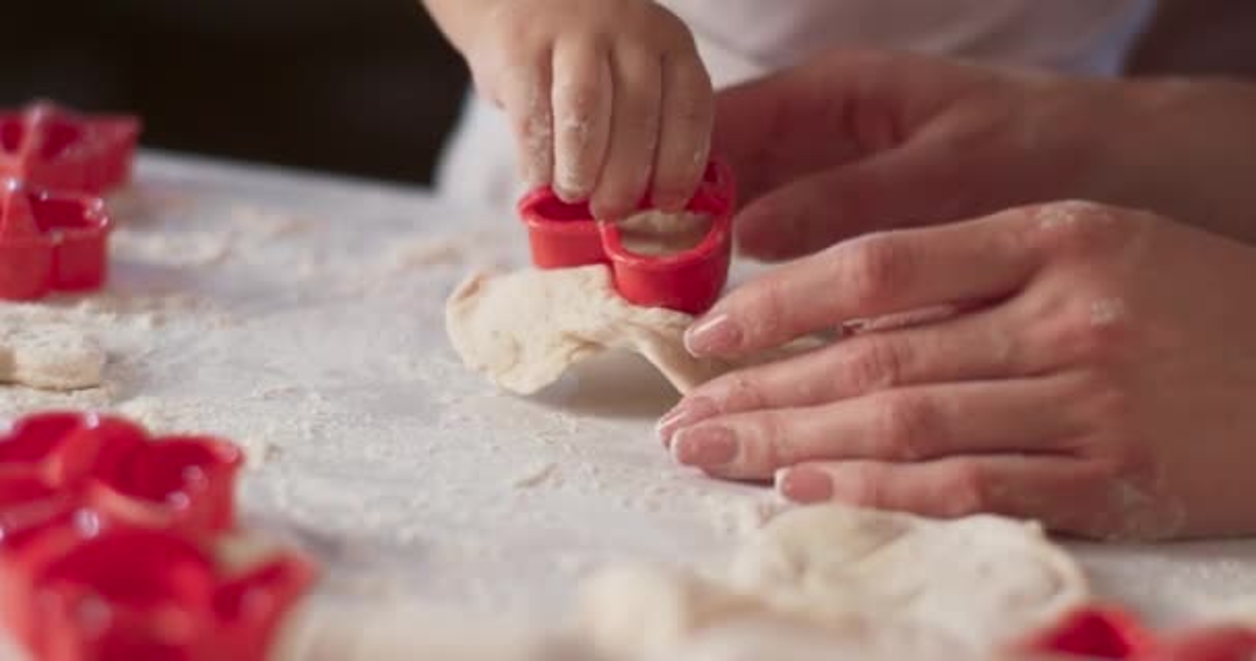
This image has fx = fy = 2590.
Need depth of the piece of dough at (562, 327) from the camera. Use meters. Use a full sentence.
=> The piece of dough at (562, 327) appears at a camera distance of 0.617 meters.
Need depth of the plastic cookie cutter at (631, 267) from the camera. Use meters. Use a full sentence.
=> The plastic cookie cutter at (631, 267) appears at a camera distance of 0.616 meters.
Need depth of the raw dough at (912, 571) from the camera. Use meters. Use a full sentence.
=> The raw dough at (912, 571) appears at a camera distance of 0.535 meters.
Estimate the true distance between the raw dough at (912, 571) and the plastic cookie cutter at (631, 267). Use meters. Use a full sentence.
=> A string stretched from the raw dough at (912, 571) to the plastic cookie cutter at (631, 267) would measure 0.119 meters.
